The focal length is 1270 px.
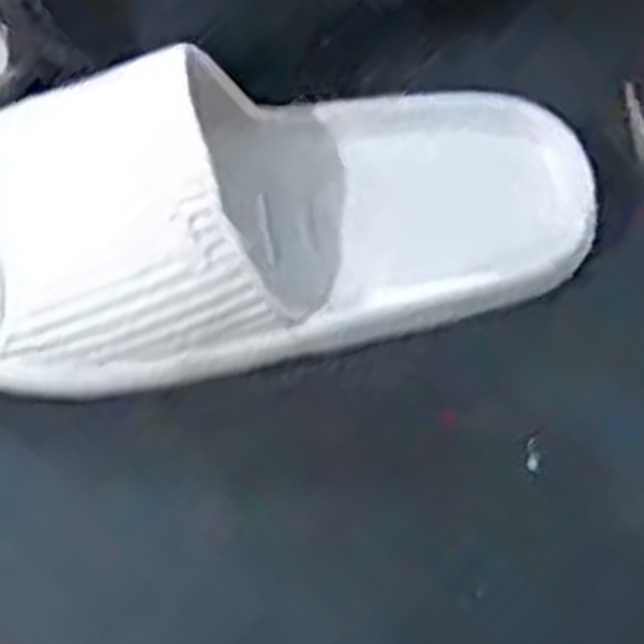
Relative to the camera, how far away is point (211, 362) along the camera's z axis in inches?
19.50

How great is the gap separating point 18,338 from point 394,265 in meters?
0.154

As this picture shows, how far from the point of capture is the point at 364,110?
52.9 cm

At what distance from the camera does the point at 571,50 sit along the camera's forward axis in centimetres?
57.0

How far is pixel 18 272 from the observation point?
1.603 ft

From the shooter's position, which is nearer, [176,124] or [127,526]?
[176,124]

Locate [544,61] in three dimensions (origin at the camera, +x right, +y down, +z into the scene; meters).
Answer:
(0.099, -0.116, 0.570)

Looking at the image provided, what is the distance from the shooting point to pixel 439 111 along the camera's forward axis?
0.533 meters

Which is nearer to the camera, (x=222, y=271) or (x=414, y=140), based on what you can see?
(x=222, y=271)

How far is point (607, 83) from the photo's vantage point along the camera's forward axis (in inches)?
22.57

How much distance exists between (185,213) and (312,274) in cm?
6.5

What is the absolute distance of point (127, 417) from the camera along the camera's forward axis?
537 mm

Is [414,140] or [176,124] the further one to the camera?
[414,140]

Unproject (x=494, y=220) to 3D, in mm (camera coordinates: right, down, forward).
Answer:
(72, -43, 537)

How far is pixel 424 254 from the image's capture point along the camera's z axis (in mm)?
529

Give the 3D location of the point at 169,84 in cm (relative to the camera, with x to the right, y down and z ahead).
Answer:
(-5.7, -8.9, 47.1)

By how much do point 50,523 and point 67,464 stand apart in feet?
0.082

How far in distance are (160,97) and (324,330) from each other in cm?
11.4

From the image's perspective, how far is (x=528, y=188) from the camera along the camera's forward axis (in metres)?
0.540

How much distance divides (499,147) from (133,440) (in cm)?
19.7

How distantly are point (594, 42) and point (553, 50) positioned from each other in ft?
0.061
